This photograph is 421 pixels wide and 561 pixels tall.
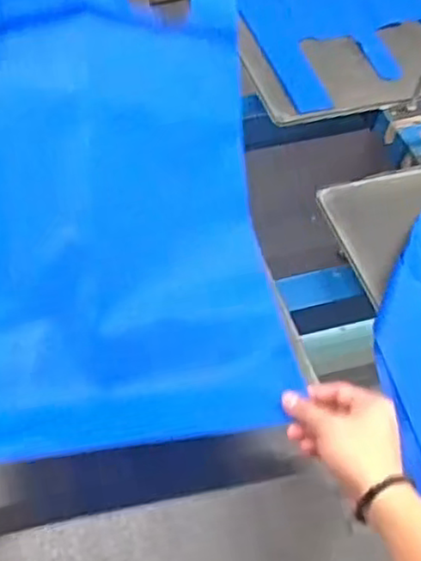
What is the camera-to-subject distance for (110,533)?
0.594 m

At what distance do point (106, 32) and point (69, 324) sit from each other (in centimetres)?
28.6

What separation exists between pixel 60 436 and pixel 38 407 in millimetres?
34

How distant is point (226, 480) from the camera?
2.246 feet

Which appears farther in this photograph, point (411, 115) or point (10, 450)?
point (411, 115)

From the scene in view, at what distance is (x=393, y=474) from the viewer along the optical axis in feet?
1.649

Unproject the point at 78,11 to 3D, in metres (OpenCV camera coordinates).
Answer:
(-0.129, -0.261, 0.627)

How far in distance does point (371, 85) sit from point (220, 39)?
1.511ft

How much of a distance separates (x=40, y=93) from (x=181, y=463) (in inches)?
15.81

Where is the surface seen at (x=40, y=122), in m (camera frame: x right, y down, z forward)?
(-0.163, -0.151, 0.614)

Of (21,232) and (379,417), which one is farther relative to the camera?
(21,232)

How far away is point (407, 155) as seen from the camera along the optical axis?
0.962 metres

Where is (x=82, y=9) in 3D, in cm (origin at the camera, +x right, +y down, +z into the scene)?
(-12.5, -26.3, 62.9)

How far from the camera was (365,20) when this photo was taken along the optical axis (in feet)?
3.659

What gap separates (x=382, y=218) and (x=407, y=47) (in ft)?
1.271

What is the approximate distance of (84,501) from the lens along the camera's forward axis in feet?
2.080

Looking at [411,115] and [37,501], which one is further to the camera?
[411,115]

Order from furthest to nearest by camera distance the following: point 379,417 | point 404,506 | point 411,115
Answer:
1. point 411,115
2. point 379,417
3. point 404,506

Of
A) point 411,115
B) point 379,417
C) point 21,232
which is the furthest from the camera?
point 411,115

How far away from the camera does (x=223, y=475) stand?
26.96 inches

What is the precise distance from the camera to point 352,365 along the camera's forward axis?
1023 millimetres

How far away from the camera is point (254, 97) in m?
0.975

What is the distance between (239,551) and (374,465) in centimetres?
16.8
